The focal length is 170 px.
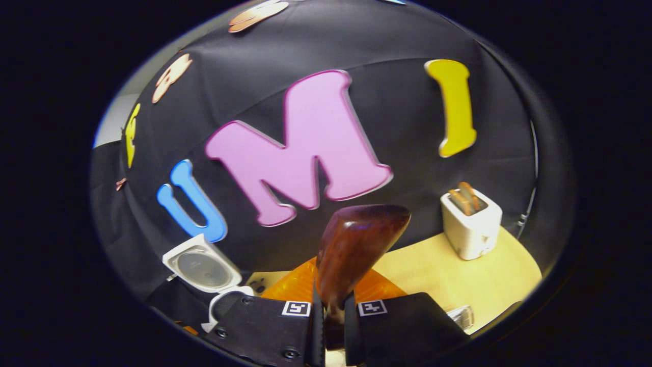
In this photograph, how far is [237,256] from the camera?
0.533 m

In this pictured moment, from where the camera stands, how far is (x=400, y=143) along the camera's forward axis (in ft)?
1.035

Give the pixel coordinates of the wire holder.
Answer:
(461,316)

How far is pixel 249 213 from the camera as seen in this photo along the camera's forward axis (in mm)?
392

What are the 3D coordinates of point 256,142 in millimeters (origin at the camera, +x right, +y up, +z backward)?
(-143, 106, -300)

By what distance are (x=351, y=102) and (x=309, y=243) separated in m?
0.427

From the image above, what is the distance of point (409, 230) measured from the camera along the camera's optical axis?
46.6 centimetres

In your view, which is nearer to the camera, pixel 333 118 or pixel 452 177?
pixel 333 118

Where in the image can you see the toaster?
(470,221)

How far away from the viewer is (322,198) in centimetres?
36.9

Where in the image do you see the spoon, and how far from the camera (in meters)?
(357, 250), 0.056 meters

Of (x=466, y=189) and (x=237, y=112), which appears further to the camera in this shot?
(x=466, y=189)

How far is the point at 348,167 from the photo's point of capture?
1.091 ft

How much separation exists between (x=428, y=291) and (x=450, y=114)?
529 millimetres

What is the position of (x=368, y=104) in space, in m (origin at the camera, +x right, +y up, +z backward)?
(0.079, 0.184, -0.271)

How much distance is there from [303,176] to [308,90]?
0.647 ft

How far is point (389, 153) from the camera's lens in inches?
12.78

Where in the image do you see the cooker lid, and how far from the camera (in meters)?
[200,265], 0.343 meters

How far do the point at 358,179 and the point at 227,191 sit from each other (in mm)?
320

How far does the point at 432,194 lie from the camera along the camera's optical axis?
39.8cm

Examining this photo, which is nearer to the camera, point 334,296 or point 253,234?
point 334,296
